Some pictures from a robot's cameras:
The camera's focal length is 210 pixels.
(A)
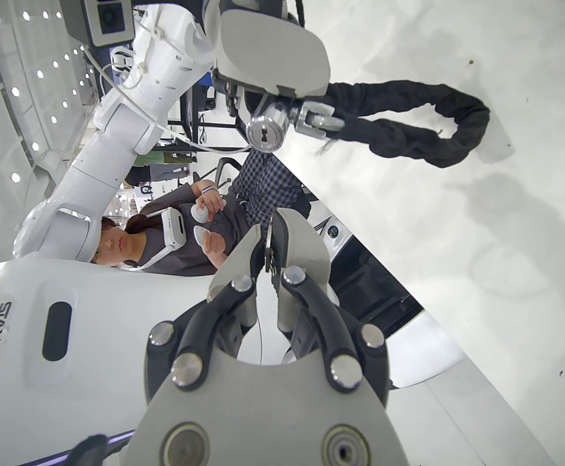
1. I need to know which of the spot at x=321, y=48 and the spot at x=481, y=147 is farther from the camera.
the spot at x=481, y=147
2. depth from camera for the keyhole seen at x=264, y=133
10.0 cm
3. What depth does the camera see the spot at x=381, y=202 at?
35.1 cm
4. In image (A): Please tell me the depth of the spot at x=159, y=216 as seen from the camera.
82.8 cm
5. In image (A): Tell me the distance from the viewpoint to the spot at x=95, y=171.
36.7 cm
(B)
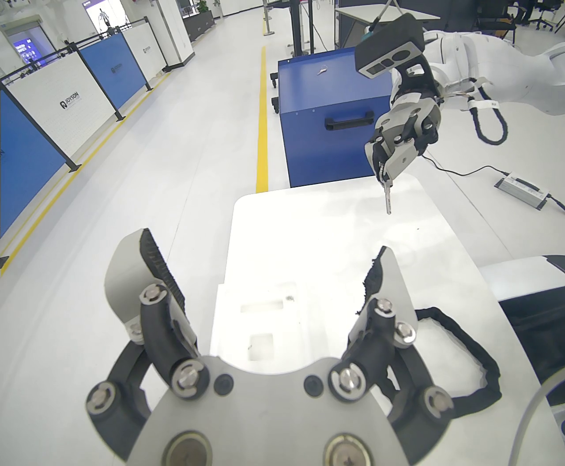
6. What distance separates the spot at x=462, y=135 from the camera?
166.9 cm
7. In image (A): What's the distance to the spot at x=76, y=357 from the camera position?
21.8 cm
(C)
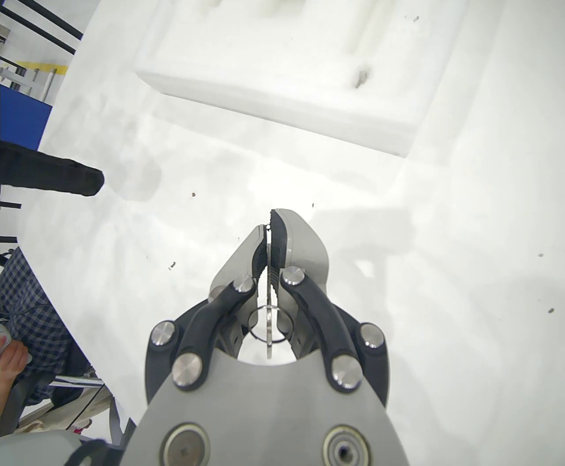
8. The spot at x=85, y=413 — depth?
60.7 cm
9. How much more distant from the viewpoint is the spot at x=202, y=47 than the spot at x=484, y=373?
5.4 cm
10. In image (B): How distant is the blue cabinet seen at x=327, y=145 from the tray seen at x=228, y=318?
59.8 cm
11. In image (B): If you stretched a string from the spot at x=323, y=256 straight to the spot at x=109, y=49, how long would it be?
503.2 cm
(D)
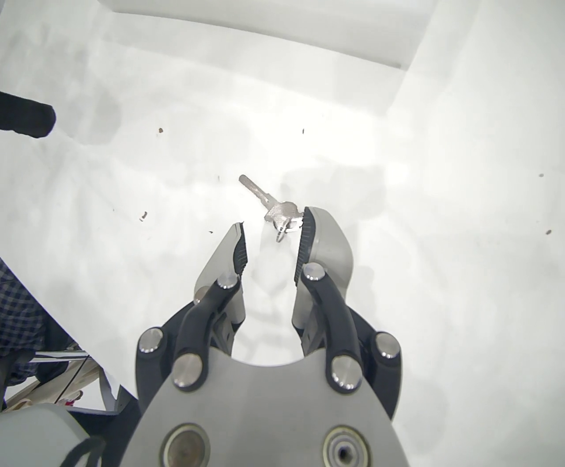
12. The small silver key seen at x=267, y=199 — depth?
16.9 cm
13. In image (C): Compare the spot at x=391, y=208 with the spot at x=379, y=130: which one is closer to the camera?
the spot at x=379, y=130
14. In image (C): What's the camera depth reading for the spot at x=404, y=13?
12.9 cm
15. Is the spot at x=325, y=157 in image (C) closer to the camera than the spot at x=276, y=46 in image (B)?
yes
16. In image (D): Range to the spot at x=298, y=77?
15.4 cm
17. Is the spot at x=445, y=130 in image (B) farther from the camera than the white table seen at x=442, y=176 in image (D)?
yes
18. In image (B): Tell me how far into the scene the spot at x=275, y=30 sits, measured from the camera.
529.0 cm
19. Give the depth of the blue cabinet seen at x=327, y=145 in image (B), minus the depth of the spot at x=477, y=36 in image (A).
48.3 cm
